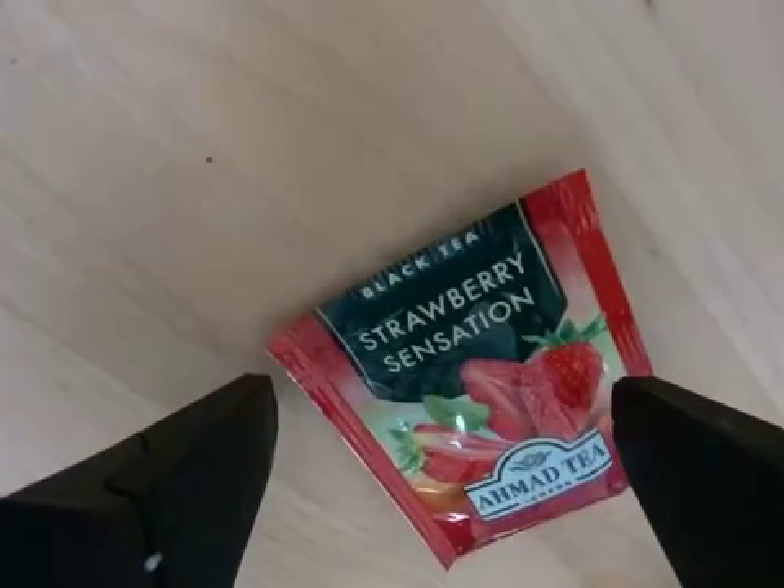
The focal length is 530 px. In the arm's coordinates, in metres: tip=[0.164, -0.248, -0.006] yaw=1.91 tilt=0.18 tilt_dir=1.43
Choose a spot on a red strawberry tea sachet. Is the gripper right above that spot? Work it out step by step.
Red strawberry tea sachet: at (472, 374)
Going straight down, the gripper lands at: (443, 382)
Offset right in the picture ≈ 0.006 m
Offset up in the picture ≈ 0.001 m
Picture right, in the arm's axes = (cos(yaw), sin(yaw)) = (cos(1.91), sin(1.91)) = (-0.333, 0.943)
Picture up, in the arm's axes = (-sin(yaw), cos(yaw)) = (-0.943, -0.333)
Move = offset right * picture right + offset up * picture up = 0.006 * (-0.333, 0.943) + 0.001 * (-0.943, -0.333) = (-0.003, 0.005) m
Goal = tip + move = (0.164, -0.248) + (-0.003, 0.005) = (0.161, -0.243) m
Distance to move = sqrt((-0.003)^2 + 0.005^2) = 0.006 m
Lined up (within 0.02 m)? 0.006 < 0.02, so yes
